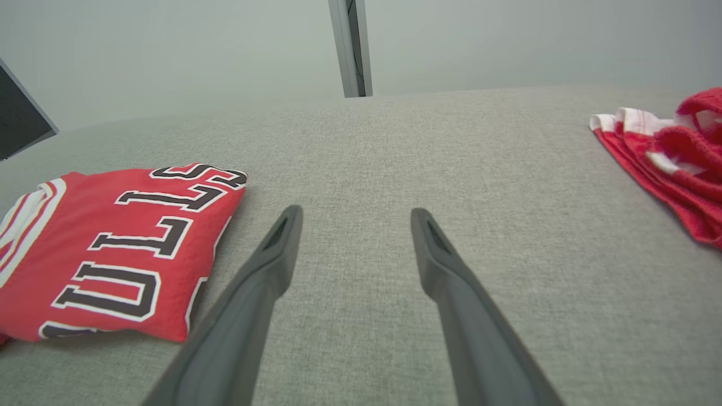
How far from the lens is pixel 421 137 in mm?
258

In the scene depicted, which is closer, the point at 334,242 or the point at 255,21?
the point at 334,242

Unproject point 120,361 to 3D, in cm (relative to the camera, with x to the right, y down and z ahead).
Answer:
(-12.5, 8.5, 14.1)

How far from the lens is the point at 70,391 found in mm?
132

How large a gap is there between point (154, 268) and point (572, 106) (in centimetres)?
38.0

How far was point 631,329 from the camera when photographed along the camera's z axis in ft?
0.393

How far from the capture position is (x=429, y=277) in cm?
8.4

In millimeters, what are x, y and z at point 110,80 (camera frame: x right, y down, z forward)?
(-677, -326, 732)

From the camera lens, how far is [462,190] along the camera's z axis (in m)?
0.196

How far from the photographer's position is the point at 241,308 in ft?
0.219

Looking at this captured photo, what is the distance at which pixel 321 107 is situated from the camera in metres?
0.355

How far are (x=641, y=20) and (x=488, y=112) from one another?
512 mm

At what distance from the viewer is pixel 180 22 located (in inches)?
24.24

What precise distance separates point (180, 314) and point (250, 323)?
101 mm

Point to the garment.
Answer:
[112, 247]

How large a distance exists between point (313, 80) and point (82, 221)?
1.903 feet

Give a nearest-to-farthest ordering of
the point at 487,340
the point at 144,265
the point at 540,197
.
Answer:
the point at 487,340 < the point at 144,265 < the point at 540,197

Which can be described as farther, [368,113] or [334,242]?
[368,113]
